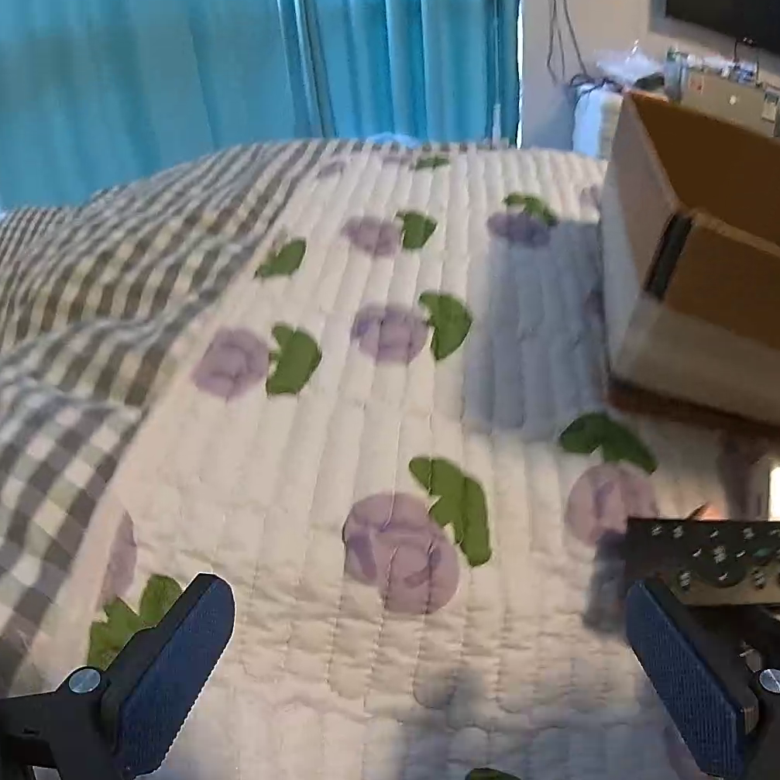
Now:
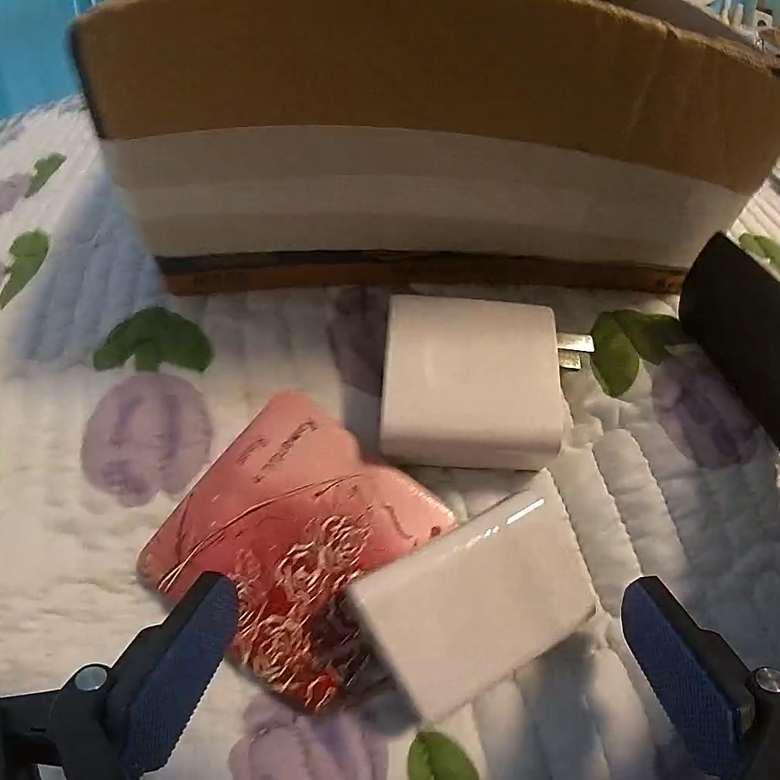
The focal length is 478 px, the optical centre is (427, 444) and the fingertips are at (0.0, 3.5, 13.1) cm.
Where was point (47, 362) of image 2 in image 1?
[509, 428]
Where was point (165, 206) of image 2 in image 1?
[658, 354]
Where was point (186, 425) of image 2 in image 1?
[643, 512]
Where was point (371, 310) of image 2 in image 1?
[735, 452]
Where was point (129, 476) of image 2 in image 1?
[607, 541]
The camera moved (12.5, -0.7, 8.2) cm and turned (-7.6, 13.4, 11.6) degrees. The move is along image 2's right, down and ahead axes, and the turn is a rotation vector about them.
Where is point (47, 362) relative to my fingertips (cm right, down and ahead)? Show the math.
Same point in image 1: (509, 428)
Lens distortion: too large to triangulate
Depth by eye ≈ 13.5 cm
Right of the camera ≈ -14.2 cm
Down from the camera ≈ -3.1 cm
From the fingertips = (right, down, depth) − fingertips = (-14.2, -3.1, 13.5) − (0.0, 3.5, 13.1) = (-14.2, -6.6, 0.4) cm
Between the fingers? no
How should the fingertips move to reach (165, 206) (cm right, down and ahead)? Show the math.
Same point in image 1: (658, 354)
Lens distortion: too large to triangulate
Depth by eye ≈ 11.5 cm
Right of the camera ≈ -7.9 cm
Down from the camera ≈ -7.2 cm
From the fingertips = (right, down, depth) − fingertips = (-7.9, -7.2, 11.5) − (0.0, 3.5, 13.1) = (-7.9, -10.7, -1.6) cm
Between the fingers? no
